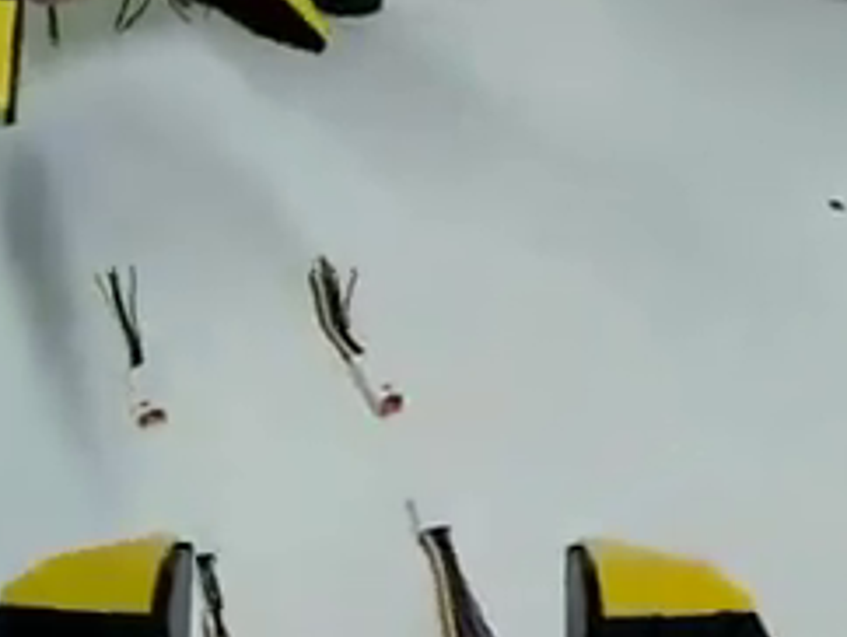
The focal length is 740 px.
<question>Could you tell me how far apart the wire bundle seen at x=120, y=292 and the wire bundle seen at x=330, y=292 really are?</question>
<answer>3.8 inches.</answer>
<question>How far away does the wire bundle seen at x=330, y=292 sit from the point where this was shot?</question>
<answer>12.7 inches.</answer>
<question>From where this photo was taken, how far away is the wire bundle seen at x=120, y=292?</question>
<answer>12.7 inches.</answer>
